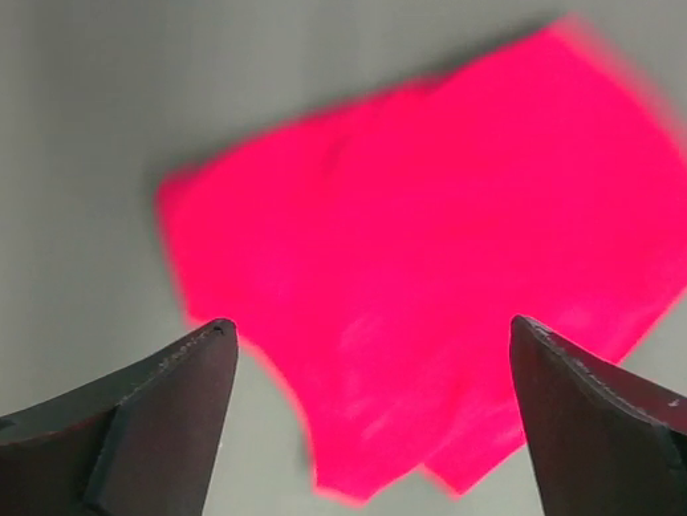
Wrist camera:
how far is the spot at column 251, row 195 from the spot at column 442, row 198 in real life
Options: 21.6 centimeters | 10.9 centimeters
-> 10.9 centimeters
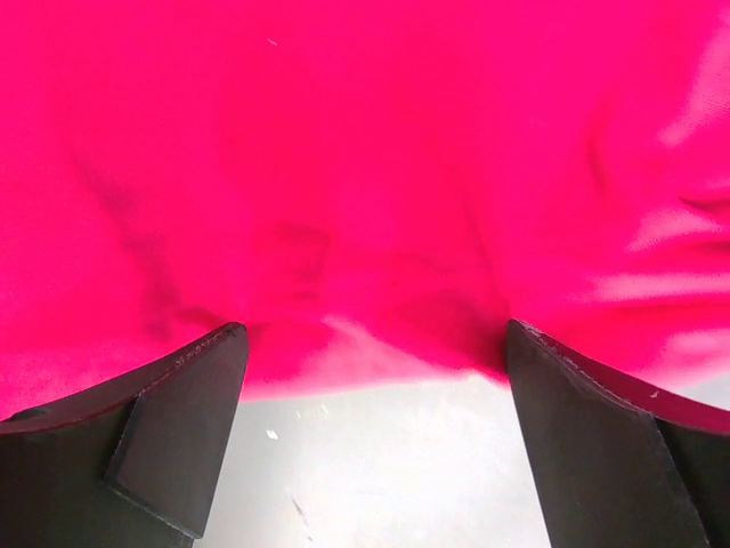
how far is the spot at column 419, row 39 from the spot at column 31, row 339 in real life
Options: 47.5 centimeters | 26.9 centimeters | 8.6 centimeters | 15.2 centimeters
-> 15.2 centimeters
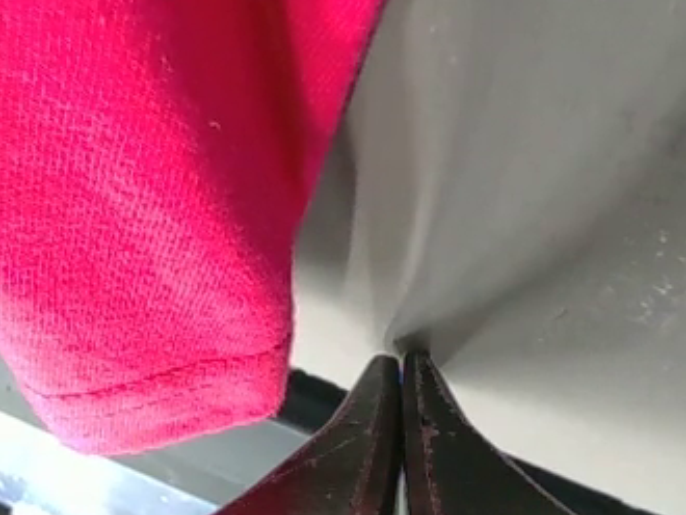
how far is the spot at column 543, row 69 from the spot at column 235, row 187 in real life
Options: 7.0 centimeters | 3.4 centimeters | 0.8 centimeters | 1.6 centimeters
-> 3.4 centimeters
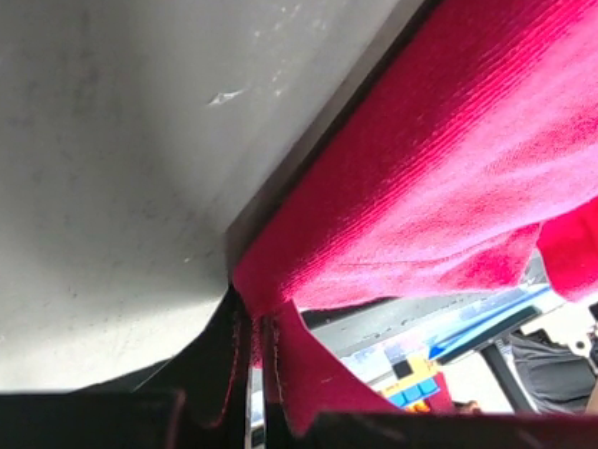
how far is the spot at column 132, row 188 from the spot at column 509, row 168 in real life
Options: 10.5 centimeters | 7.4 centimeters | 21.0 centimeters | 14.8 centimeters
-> 7.4 centimeters
